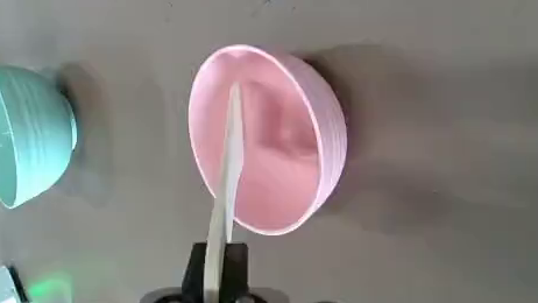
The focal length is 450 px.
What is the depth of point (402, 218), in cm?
27.5
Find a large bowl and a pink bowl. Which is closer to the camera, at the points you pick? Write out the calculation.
Large bowl: at (22, 118), depth ≈ 54.6 cm
Pink bowl: at (295, 122), depth ≈ 31.5 cm
Comparison: 31.5 < 54.6
Closer: pink bowl
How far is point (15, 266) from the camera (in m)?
1.100
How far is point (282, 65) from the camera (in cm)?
24.8
